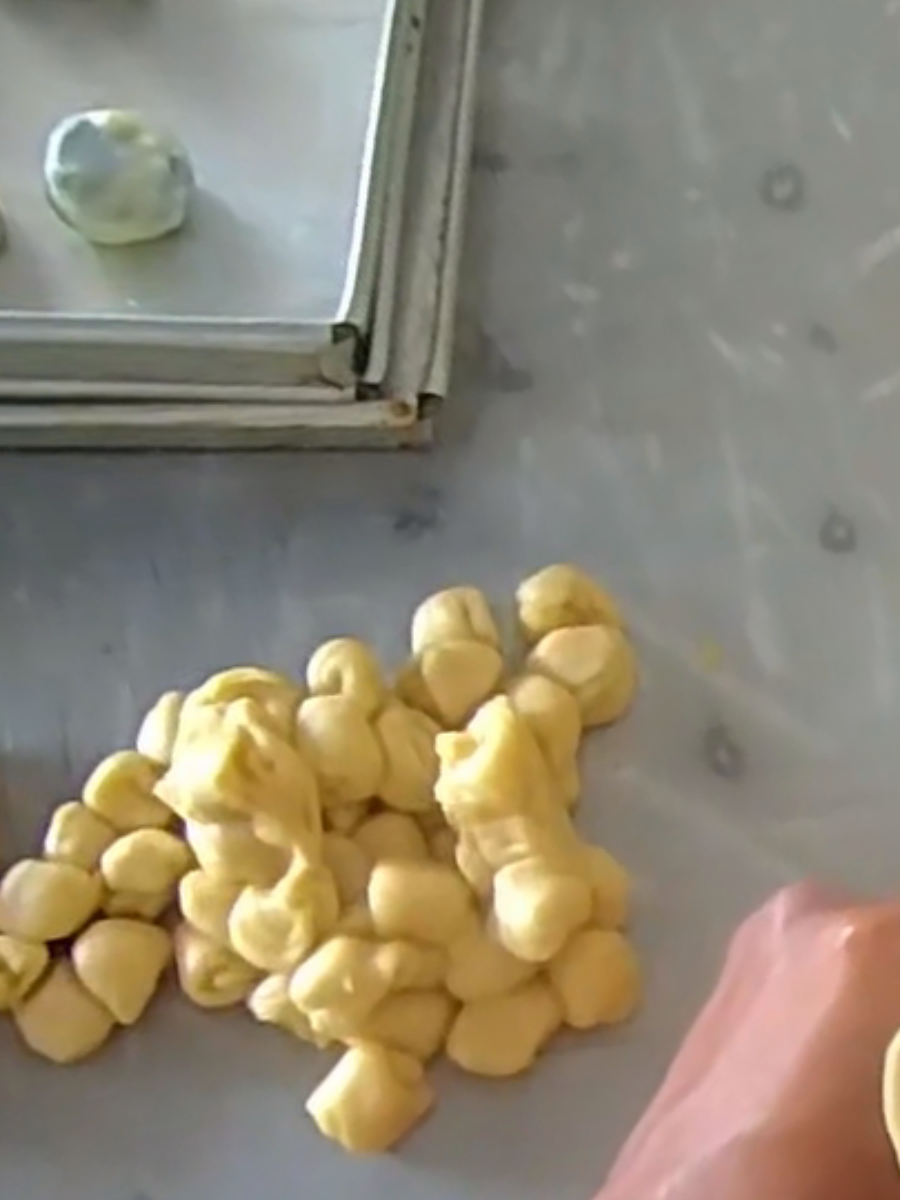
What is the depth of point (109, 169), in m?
0.390
